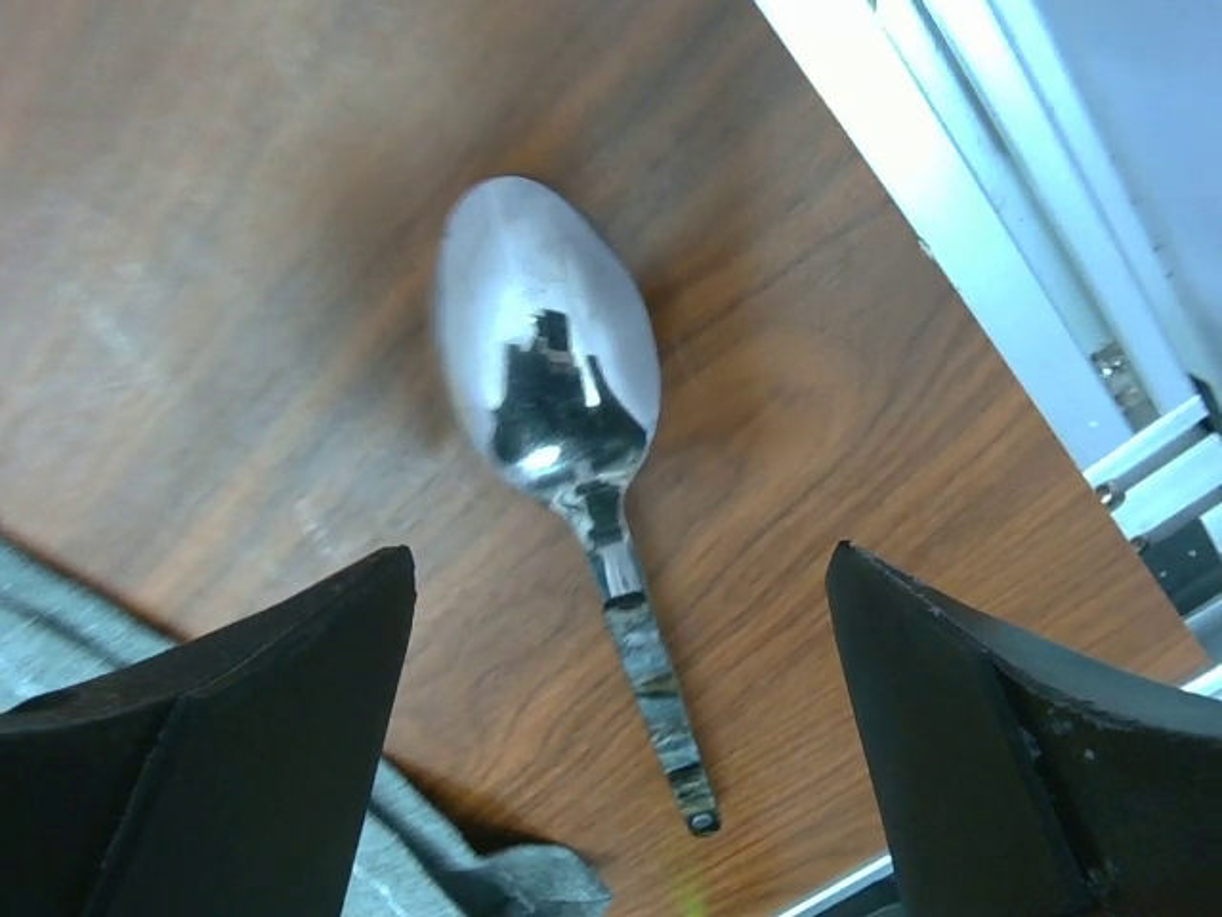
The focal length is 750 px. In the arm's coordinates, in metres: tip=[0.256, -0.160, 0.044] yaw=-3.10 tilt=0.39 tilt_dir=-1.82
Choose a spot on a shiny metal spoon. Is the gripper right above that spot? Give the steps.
Shiny metal spoon: at (545, 335)
Going straight down, the gripper lands at: (611, 517)
Offset right in the picture ≈ -0.011 m
Offset up in the picture ≈ 0.043 m
Picture right, in the arm's axes = (cos(yaw), sin(yaw)) = (cos(-3.10), sin(-3.10)) = (-0.999, -0.042)
Picture up, in the arm's axes = (-sin(yaw), cos(yaw)) = (0.042, -0.999)
Move = offset right × picture right + offset up × picture up = -0.011 × (-0.999, -0.042) + 0.043 × (0.042, -0.999) = (0.013, -0.042) m
Goal = tip + move = (0.256, -0.160) + (0.013, -0.042) = (0.269, -0.202) m
Distance to move = √(0.013² + (-0.042)²) = 0.044 m
Lined up (within 0.02 m)? 0.044 ≥ 0.02, so no
